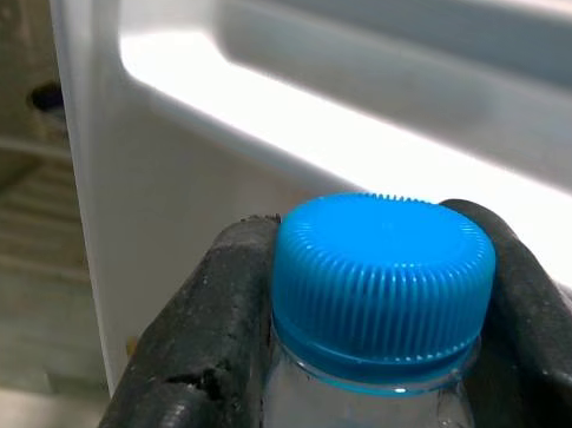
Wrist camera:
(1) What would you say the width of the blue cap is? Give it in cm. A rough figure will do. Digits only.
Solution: 3
